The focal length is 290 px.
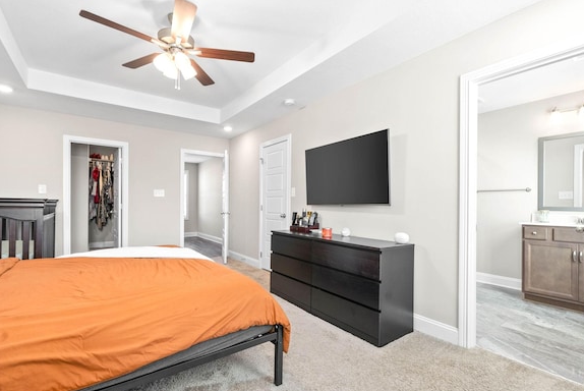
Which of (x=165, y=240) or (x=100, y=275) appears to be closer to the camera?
(x=100, y=275)

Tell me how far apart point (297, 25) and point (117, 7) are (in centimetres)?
146

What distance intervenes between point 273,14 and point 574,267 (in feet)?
12.8

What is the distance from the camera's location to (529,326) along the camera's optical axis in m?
2.69

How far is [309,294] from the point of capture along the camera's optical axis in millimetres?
2967

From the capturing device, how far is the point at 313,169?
368cm

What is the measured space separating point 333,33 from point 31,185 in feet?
14.4

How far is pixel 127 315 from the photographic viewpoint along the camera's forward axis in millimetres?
1340

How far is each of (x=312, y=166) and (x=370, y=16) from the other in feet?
5.77

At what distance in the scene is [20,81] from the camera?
3179 millimetres

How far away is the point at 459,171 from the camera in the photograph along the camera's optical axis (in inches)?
92.2

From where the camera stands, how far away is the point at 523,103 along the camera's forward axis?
3879 mm

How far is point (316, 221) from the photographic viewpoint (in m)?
3.64

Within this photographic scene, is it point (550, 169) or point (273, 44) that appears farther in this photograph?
point (550, 169)

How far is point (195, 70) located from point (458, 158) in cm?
231

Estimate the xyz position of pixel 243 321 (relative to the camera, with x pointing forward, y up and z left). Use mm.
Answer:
(1662, -720, 278)

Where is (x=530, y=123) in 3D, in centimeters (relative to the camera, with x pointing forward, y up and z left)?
(382, 92, -306)

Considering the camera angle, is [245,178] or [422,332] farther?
[245,178]

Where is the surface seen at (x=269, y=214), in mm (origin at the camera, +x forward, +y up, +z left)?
(4675, -304, 370)

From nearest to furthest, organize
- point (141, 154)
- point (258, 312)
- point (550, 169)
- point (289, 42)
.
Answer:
point (258, 312) → point (289, 42) → point (550, 169) → point (141, 154)

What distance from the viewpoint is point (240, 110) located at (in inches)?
164

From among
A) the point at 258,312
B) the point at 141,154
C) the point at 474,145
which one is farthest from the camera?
the point at 141,154

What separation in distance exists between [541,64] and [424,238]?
4.82 feet
